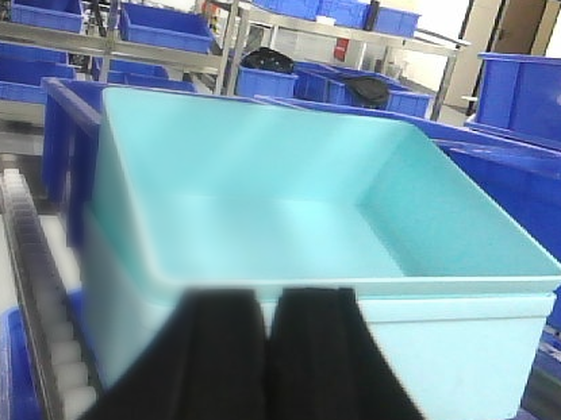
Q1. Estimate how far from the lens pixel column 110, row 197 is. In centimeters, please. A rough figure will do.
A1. 47

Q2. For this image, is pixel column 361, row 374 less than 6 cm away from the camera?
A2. no

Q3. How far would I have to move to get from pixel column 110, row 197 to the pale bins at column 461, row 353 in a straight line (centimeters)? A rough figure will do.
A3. 28

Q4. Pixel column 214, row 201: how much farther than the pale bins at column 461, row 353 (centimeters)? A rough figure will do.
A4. 15

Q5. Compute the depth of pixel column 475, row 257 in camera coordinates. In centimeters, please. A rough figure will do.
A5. 59

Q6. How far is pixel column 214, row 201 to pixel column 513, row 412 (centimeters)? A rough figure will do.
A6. 31

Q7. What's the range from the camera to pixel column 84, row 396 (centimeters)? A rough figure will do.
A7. 50

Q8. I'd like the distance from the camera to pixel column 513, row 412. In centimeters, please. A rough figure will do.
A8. 56

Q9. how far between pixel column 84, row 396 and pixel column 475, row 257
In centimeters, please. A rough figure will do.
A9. 34

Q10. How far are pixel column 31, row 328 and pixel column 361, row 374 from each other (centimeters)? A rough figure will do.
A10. 53

